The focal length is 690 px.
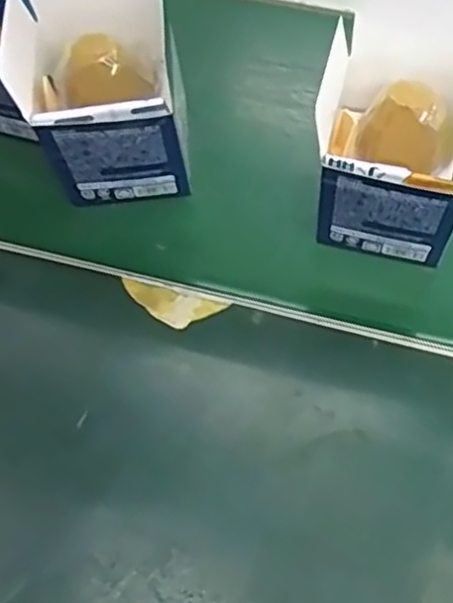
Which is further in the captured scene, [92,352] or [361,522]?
[92,352]

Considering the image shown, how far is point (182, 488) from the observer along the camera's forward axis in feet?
1.336

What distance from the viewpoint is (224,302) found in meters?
0.440

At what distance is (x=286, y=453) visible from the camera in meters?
0.407

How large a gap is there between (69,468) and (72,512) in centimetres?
2.4

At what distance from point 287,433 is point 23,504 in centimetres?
15.2

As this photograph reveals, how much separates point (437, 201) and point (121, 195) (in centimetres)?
21.0

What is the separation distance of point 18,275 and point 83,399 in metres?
0.091

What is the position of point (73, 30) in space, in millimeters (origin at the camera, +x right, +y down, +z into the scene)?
(-91, -164, 412)

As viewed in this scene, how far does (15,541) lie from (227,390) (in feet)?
0.458

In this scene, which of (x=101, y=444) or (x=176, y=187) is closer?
(x=101, y=444)

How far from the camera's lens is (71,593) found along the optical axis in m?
0.390

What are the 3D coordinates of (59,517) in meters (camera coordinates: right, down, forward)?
(-0.091, 0.118, 0.407)

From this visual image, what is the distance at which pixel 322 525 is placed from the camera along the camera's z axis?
389mm

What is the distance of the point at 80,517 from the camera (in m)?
0.406

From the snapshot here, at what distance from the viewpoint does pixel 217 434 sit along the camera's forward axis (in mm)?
415

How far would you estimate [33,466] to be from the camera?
16.31 inches

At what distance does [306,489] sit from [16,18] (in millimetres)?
313

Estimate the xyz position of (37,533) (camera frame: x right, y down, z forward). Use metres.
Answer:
(-0.102, 0.125, 0.404)

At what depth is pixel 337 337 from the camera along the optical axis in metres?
0.421

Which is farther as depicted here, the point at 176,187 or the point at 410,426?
the point at 176,187
